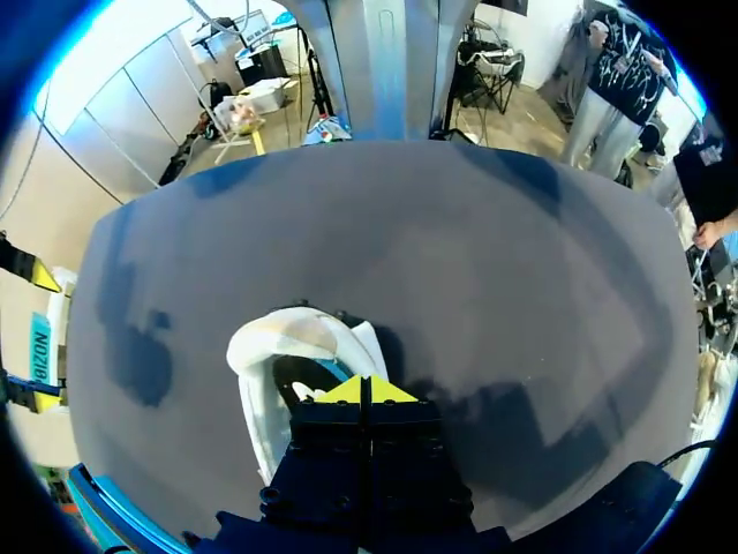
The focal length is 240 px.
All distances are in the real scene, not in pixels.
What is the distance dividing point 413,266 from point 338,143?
0.205 m

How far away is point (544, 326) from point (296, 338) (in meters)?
0.229

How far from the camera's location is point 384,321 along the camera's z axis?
0.212 metres

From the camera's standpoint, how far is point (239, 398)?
197 mm

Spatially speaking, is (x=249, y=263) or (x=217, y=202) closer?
(x=249, y=263)

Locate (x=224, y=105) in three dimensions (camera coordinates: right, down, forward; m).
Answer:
(-1.243, -1.538, 1.423)

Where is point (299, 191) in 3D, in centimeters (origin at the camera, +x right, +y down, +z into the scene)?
(-8.2, -11.0, 27.2)

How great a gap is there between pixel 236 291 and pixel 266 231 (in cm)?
7.5

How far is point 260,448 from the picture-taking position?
11.1cm

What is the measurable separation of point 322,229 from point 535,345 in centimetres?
24.8

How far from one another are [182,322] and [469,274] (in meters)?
0.325

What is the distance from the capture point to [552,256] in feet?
0.708

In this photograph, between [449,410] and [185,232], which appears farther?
[185,232]

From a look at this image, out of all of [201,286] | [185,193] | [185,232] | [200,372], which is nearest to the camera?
[200,372]

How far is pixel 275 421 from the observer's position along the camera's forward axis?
11.8 cm

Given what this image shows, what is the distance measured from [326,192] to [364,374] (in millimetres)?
218

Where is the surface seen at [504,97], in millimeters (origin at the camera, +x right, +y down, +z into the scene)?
(1234, -1664, 1452)

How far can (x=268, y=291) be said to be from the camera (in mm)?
232

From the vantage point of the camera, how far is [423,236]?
23.7cm

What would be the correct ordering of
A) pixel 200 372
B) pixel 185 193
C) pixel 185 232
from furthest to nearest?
1. pixel 185 193
2. pixel 185 232
3. pixel 200 372

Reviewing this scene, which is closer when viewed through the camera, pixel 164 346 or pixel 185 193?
pixel 164 346

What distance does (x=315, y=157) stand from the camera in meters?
0.290

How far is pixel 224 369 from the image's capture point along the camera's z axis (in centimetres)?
20.8
